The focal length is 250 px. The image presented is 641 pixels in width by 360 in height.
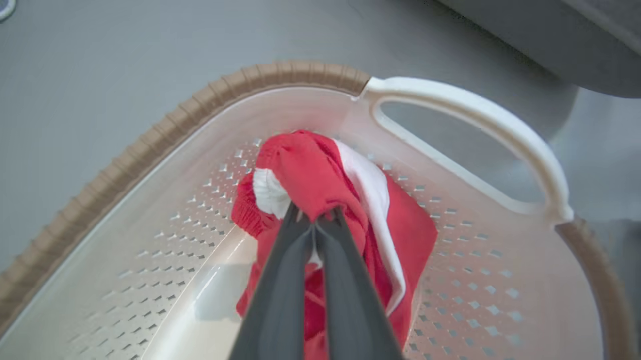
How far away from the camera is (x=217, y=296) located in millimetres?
217

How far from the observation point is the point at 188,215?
15.3 centimetres

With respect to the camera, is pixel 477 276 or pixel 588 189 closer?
pixel 477 276

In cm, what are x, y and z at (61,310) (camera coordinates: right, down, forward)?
(-11.6, 6.2, 10.2)

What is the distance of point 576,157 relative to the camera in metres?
0.309

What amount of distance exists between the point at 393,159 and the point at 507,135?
0.188 ft

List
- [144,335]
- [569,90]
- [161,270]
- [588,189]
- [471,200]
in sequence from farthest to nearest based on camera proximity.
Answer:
[569,90]
[588,189]
[144,335]
[161,270]
[471,200]

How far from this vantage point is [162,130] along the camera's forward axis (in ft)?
0.346

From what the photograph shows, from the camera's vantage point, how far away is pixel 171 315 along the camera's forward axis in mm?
202

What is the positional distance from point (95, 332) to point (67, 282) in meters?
0.058

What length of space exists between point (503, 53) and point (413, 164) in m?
0.349

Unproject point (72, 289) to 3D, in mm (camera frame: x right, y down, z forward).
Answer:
(-110, 52, 103)

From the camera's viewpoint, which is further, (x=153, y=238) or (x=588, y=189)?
(x=588, y=189)

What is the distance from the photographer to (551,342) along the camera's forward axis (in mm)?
117

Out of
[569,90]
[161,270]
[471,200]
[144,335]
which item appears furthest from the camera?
[569,90]

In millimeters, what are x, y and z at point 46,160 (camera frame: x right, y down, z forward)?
(-287, -12, 243)

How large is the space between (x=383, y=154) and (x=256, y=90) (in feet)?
0.252

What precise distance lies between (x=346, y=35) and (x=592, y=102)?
375mm

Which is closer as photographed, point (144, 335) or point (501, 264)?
point (501, 264)

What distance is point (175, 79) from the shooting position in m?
0.285

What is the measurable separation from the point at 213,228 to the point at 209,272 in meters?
0.056

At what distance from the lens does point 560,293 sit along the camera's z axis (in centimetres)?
11.7

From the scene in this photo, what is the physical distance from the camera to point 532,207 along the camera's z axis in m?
0.114
